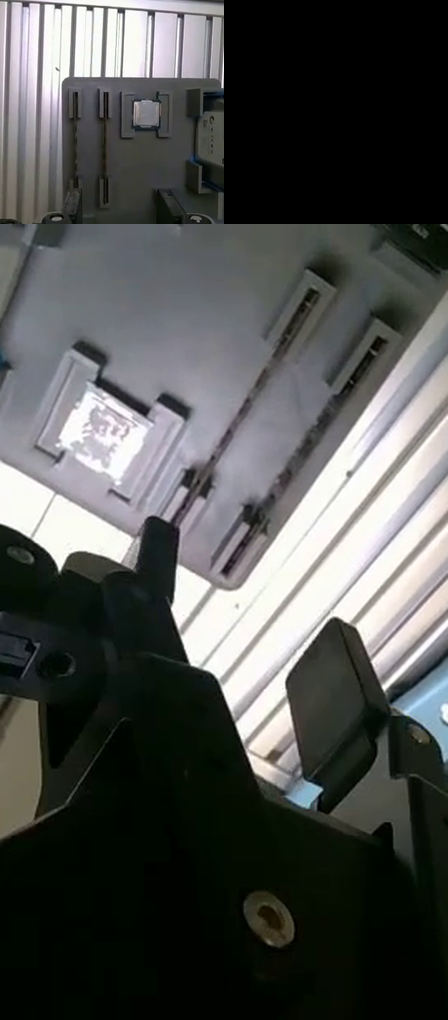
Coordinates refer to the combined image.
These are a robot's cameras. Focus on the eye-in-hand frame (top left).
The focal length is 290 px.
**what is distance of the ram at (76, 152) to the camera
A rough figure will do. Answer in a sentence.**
The ram at (76, 152) appears at a camera distance of 353 mm.

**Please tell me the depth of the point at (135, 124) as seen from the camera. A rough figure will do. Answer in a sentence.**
Relative to the camera, the point at (135, 124) sits at a depth of 354 mm.

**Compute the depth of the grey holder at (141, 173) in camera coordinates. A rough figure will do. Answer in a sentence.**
The distance between the lens and the grey holder at (141, 173) is 368 mm.

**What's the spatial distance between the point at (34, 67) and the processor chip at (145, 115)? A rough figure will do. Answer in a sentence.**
A string stretched from the point at (34, 67) to the processor chip at (145, 115) would measure 150 mm.

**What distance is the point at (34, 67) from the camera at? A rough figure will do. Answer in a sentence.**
Seen from the camera, the point at (34, 67) lies at a depth of 352 mm.

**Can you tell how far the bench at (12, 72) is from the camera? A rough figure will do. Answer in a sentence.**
The bench at (12, 72) appears at a camera distance of 348 mm.

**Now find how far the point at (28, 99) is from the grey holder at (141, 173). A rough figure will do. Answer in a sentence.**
The distance from the grey holder at (141, 173) to the point at (28, 99) is 172 mm.

